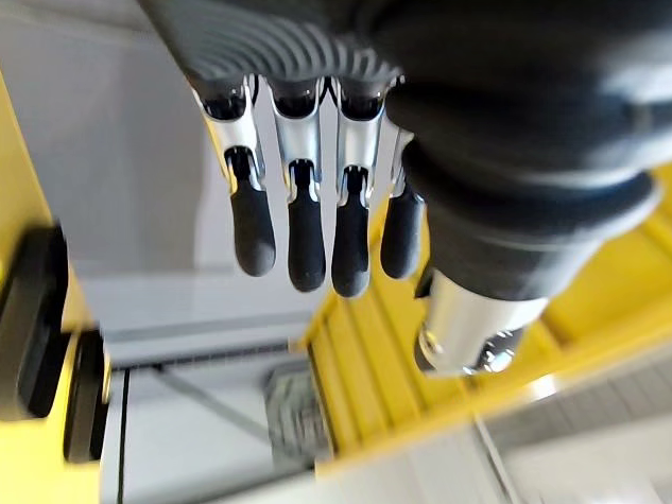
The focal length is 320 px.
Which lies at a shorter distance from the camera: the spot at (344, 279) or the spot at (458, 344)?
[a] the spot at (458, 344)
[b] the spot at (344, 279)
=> [a]
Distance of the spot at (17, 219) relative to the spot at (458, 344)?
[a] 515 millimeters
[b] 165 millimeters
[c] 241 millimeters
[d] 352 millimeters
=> [a]
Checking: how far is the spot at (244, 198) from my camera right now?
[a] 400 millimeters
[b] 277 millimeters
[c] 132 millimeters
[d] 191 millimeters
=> [c]
